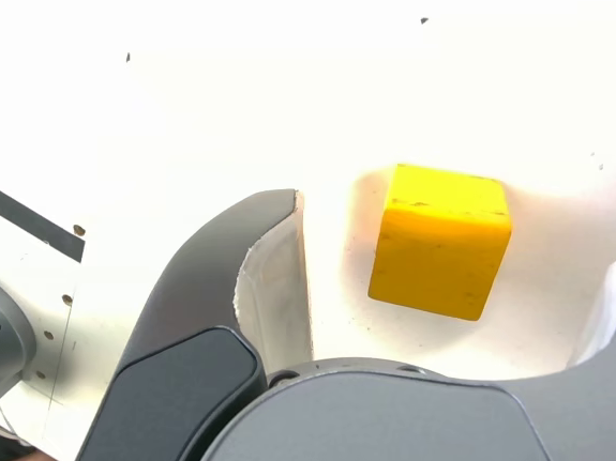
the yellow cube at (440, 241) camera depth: 142 mm
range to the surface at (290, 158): 185 mm
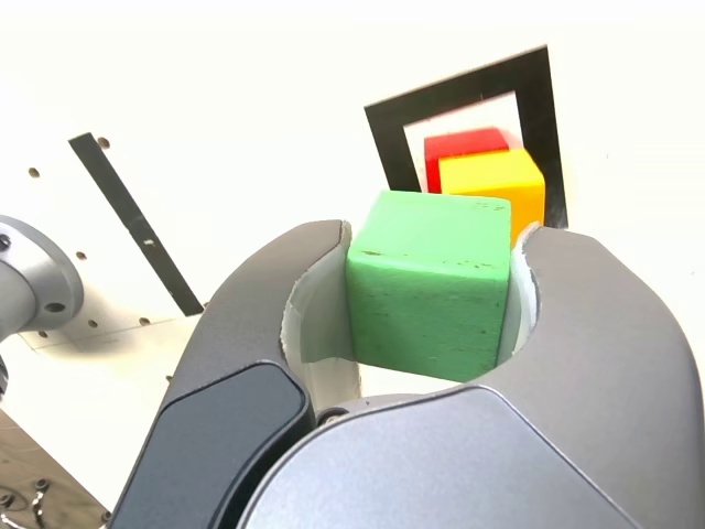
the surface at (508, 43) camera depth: 215 mm
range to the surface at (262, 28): 228 mm
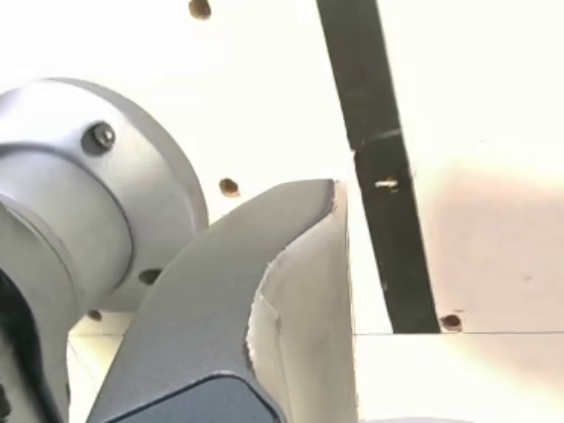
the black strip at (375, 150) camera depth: 208 mm
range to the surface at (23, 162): 220 mm
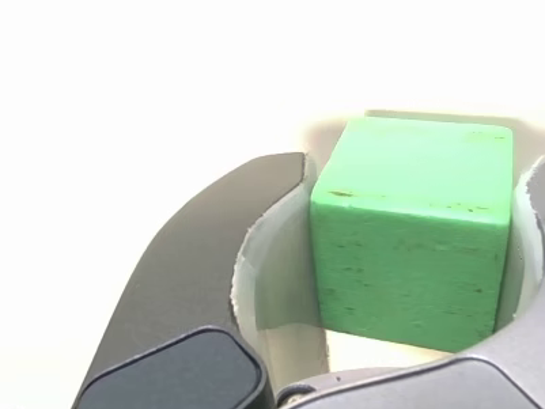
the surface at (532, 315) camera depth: 64 mm
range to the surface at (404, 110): 137 mm
